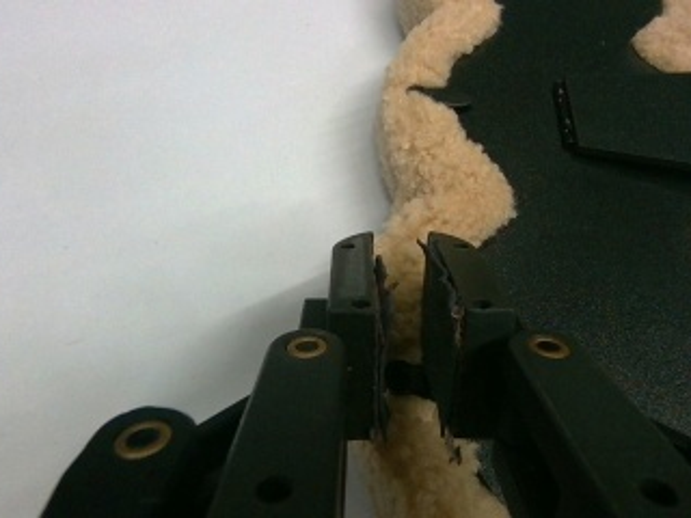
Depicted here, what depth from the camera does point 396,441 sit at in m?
0.082

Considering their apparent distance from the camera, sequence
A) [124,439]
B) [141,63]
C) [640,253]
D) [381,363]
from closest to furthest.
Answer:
[124,439]
[381,363]
[640,253]
[141,63]

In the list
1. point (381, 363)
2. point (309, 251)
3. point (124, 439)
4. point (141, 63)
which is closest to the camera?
point (124, 439)

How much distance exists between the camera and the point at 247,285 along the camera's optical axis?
0.451ft

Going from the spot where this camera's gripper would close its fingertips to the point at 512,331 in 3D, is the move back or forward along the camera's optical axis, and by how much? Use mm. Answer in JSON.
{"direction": "back", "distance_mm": 37}

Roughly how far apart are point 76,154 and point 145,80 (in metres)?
0.042

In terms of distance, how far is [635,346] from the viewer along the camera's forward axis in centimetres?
9.2

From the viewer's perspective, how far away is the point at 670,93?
0.495 feet

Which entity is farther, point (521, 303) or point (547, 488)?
point (521, 303)

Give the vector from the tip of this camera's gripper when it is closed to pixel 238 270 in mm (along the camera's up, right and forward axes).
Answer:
(-1, -44, 29)

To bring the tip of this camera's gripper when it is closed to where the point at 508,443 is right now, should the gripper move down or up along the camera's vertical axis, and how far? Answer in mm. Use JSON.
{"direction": "down", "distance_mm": 27}

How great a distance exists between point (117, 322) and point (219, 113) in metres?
0.086

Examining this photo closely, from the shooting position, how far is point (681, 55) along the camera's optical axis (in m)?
0.163

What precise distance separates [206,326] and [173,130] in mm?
79

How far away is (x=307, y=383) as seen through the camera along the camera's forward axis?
0.064 metres

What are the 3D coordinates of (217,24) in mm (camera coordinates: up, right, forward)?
(102, -56, 204)

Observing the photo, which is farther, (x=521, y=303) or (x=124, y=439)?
(x=521, y=303)

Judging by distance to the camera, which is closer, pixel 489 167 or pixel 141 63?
pixel 489 167

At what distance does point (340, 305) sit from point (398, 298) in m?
0.024

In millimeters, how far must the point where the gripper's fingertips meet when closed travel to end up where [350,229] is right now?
42

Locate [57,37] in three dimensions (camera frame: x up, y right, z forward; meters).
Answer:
(0.091, -0.118, 0.193)

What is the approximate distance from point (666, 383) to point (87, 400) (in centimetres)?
13.1

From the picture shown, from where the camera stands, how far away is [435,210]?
0.102m

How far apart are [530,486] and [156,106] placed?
17.0 centimetres

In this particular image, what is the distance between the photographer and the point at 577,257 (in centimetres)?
10.4

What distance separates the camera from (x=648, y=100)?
0.149 m

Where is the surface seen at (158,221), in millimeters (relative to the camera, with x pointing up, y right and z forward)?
(12, -58, 148)
